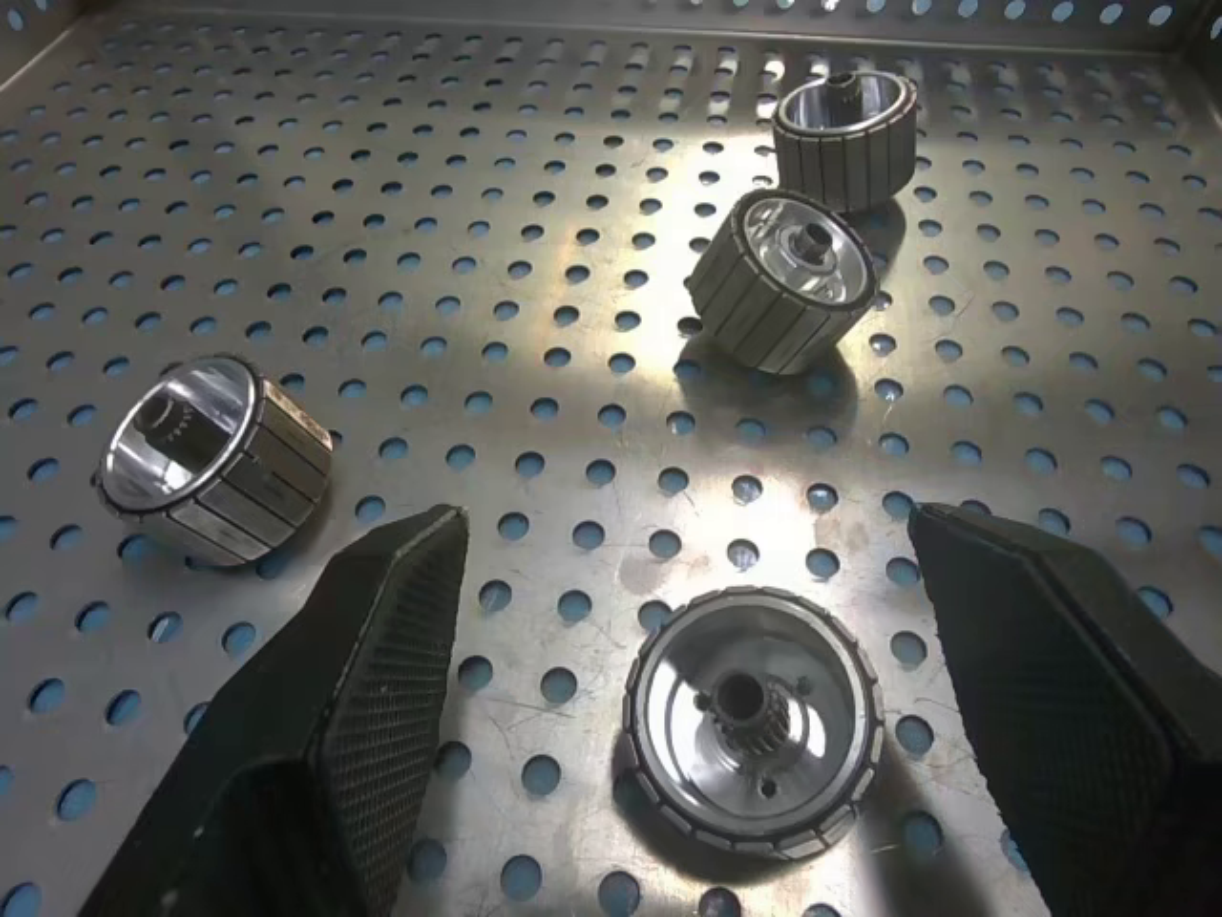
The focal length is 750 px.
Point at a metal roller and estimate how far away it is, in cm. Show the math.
Pixel: (846, 125)
Edge pixels: (774, 141), (915, 141)
Apparent size = 915 - 774 = 141 px
Physical size ≈ 3.6 cm
Depth = focal length * physical size / apparent size = 750 * 3.6 / 141 = 19.1 cm
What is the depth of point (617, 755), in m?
0.12
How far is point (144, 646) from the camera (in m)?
0.14
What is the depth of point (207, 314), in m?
0.20
